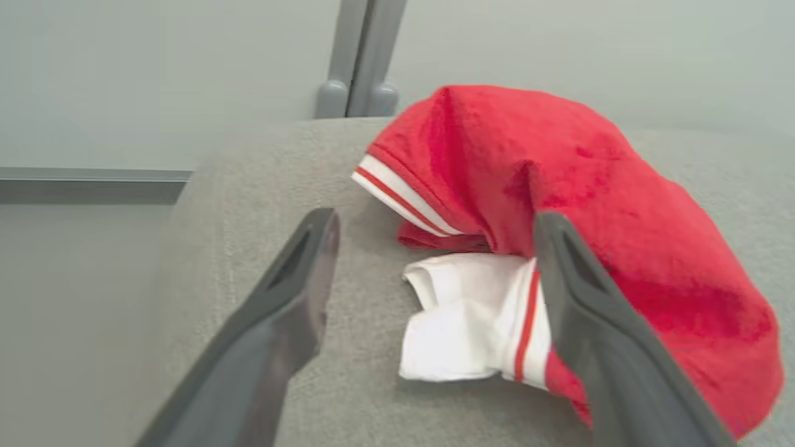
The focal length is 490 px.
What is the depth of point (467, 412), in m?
0.207
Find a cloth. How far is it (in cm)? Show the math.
Pixel: (494, 152)
Edge pixels: (396, 118), (777, 339)
Apparent span = sqrt((777 - 396)**2 + (339 - 118)**2) = 440 px
Physical span ~ 19.0 cm
Depth = focal length * physical span / apparent span = 490 * 19.0 / 440 = 21.2 cm
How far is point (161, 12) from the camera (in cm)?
52.4
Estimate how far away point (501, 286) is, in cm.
22.7
